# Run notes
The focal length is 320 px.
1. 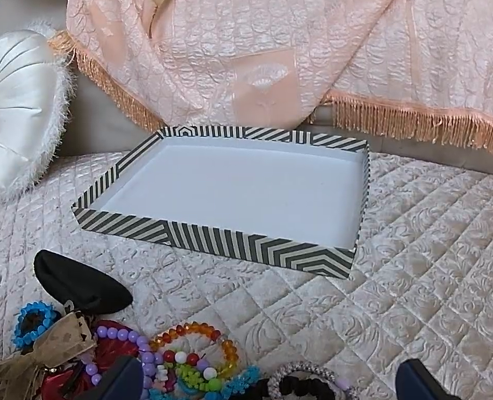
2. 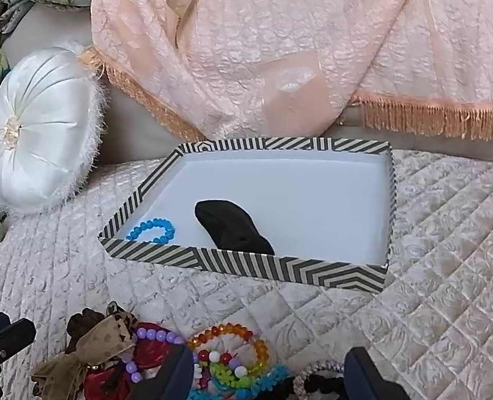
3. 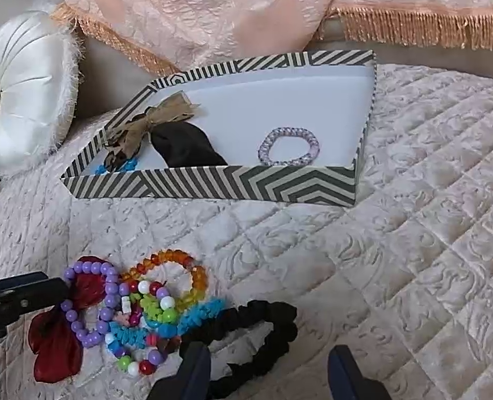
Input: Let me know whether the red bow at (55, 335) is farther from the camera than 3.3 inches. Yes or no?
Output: yes
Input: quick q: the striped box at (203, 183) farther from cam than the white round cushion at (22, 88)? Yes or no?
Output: no
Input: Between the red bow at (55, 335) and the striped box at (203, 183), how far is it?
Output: 6.6 inches
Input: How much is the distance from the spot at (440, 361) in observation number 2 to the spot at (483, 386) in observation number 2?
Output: 1.7 inches
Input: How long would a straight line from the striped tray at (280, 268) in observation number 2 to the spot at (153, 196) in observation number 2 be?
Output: 10.2 inches
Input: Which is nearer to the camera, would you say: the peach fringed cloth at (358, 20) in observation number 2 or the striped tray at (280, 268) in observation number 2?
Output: the striped tray
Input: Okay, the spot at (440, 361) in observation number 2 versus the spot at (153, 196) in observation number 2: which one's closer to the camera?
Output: the spot at (440, 361) in observation number 2
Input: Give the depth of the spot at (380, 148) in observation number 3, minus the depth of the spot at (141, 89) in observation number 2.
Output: -12.8 inches
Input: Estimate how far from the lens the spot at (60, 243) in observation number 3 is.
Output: 12.1 inches
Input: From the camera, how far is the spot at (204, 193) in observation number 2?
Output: 17.5 inches
